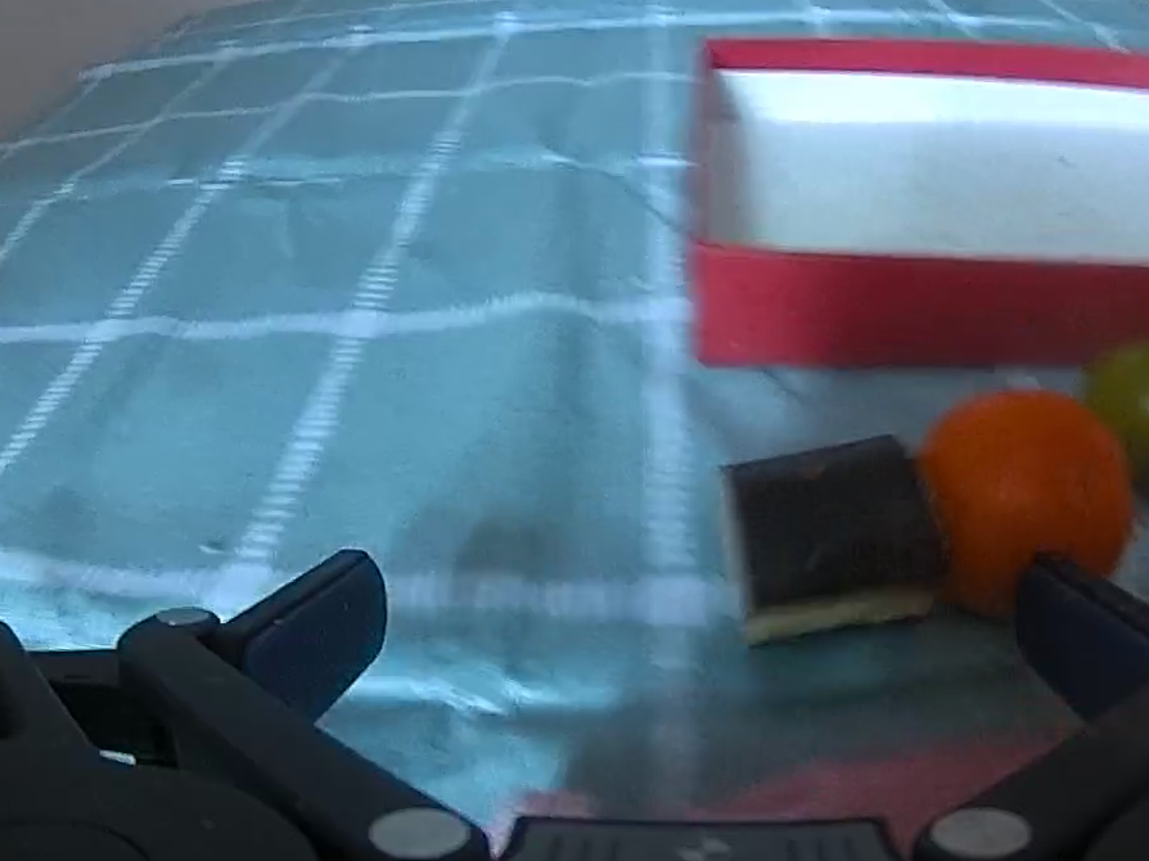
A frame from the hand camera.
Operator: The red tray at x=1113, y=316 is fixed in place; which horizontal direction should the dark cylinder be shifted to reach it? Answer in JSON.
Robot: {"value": "right"}
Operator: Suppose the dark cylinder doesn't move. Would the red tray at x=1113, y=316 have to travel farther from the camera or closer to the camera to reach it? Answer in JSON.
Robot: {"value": "closer"}
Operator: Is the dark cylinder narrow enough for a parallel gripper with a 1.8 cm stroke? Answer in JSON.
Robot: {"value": false}
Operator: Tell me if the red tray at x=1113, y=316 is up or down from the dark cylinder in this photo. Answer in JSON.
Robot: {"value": "up"}
